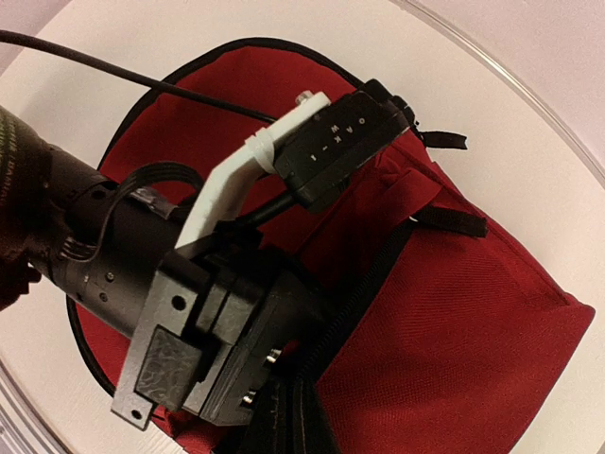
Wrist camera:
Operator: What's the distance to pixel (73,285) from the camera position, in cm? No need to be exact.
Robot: 10 centimeters.
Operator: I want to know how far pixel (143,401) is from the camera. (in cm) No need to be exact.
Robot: 9 centimeters.
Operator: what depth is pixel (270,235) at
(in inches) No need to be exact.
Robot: 8 inches.
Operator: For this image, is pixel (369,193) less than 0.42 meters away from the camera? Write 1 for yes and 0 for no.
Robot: 1
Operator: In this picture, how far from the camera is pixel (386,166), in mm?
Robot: 193 millimeters.
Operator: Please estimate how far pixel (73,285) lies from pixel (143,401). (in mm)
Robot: 53 millimeters.
